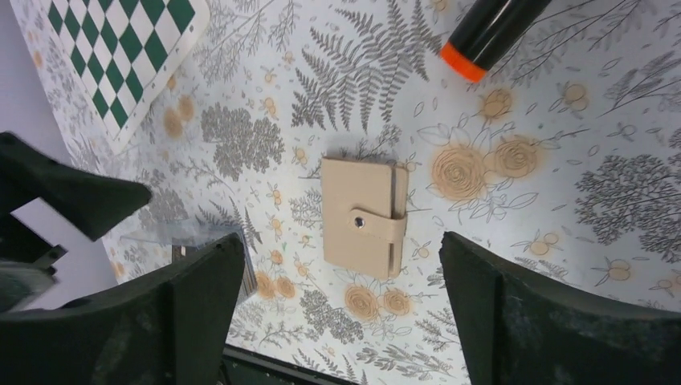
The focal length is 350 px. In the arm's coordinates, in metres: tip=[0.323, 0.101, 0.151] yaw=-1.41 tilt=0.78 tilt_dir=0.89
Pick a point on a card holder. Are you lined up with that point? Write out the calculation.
Card holder: at (362, 186)
Where the gripper would land, going straight down: (449, 168)
Error right in the image ≈ -0.066 m
Error up in the image ≈ -0.021 m
Image right, in the arm's axes = (cos(yaw), sin(yaw)) = (cos(-1.41), sin(-1.41)) = (0.160, -0.987)
Image up, in the arm's axes = (-sin(yaw), cos(yaw)) = (0.987, 0.160)
Move = error right · image right + error up · image up = -0.066 · (0.160, -0.987) + (-0.021) · (0.987, 0.160) = (-0.031, 0.062) m
Target = tip + move = (0.323, 0.101) + (-0.031, 0.062) = (0.292, 0.163) m
Distance to move = √((-0.031)² + 0.062²) = 0.069 m
Lined up (within 0.02 m)? 0.069 ≥ 0.02, so no
